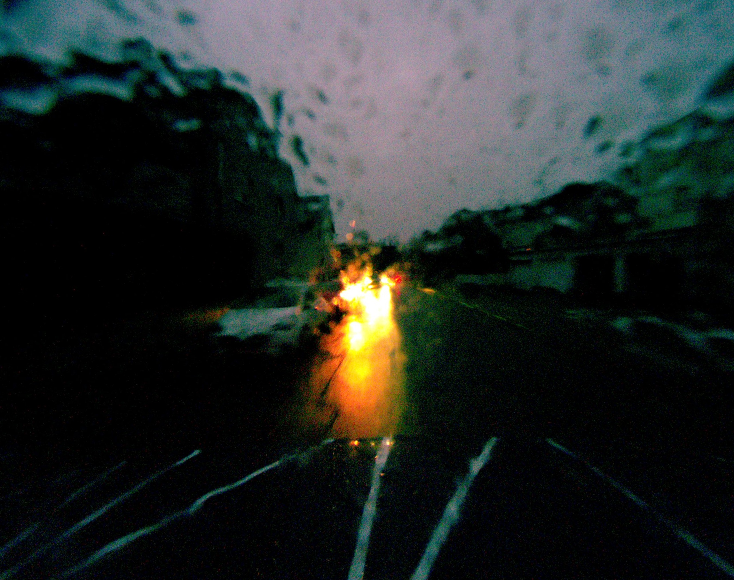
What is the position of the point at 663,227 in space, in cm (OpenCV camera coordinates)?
(1940, -403, 1944)

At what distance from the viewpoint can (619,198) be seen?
26.1 m

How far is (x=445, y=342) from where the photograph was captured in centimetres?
787

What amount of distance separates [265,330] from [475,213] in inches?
1829

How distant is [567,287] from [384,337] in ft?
45.6

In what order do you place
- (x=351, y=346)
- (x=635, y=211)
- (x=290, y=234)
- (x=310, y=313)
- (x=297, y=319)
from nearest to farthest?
(x=297, y=319) → (x=310, y=313) → (x=351, y=346) → (x=290, y=234) → (x=635, y=211)

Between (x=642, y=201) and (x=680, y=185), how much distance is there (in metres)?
2.32

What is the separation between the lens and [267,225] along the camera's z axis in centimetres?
1614

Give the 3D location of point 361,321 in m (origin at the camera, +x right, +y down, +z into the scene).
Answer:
(-0.20, 1.14, 11.46)

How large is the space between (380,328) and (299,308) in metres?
3.73

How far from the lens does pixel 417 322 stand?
36.9ft

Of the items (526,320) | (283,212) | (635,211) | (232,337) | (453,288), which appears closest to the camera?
(232,337)

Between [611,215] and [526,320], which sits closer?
[526,320]

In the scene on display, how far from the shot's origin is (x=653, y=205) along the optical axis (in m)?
19.9

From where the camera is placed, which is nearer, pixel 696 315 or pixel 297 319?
pixel 297 319

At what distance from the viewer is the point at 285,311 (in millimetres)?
6329

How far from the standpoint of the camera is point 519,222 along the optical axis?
3138 cm

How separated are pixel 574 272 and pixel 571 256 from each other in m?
0.89

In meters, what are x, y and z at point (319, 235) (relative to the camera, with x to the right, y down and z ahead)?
(-3.84, -4.41, 25.86)

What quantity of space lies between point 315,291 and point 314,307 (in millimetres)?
911

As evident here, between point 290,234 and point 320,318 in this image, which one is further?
point 290,234

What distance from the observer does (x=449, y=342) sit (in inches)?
308

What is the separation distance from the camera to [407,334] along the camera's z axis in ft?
30.1
